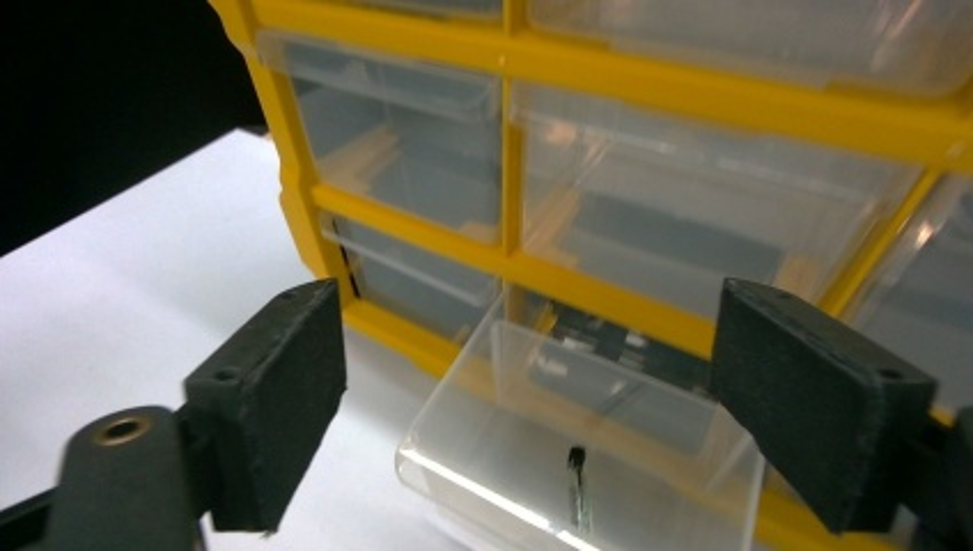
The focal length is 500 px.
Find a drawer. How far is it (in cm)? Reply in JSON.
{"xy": [673, 203], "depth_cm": 17.0}
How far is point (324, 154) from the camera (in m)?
0.254
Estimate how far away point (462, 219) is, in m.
0.231
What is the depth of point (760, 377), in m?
0.087
